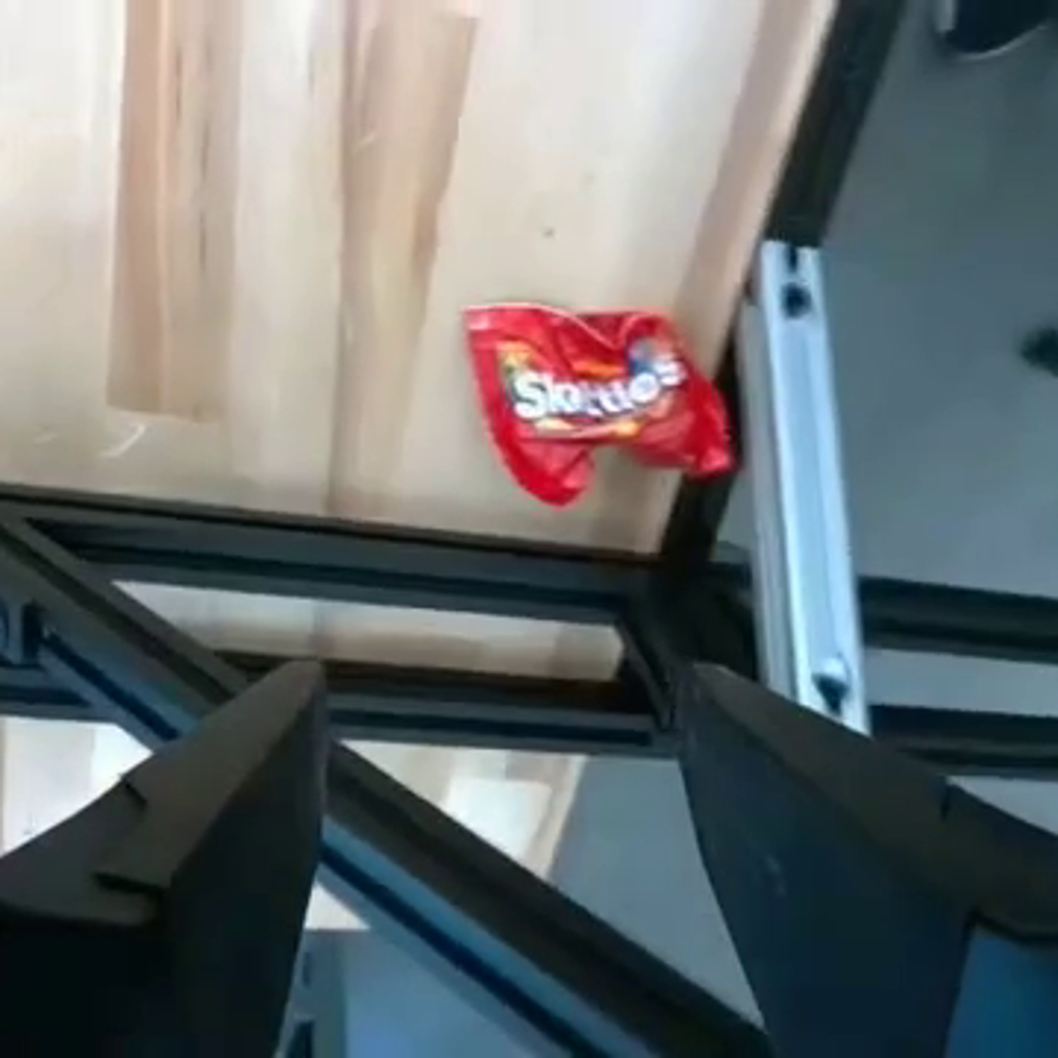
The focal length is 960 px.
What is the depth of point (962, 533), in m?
1.364
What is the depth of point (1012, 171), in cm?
111.8
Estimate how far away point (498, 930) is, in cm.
17.6
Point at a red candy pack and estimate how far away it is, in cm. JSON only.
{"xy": [592, 383], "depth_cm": 28.6}
